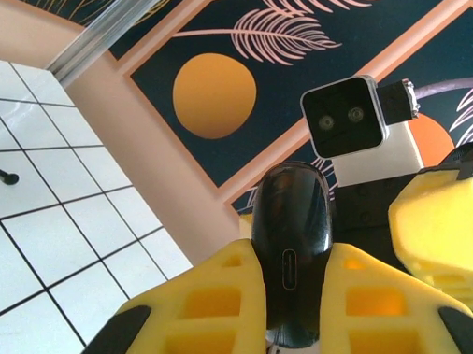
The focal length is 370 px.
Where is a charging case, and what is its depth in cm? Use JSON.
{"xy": [293, 242], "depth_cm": 8.5}
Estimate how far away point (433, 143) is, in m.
0.71
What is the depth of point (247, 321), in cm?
6.1
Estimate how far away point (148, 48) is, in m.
0.78
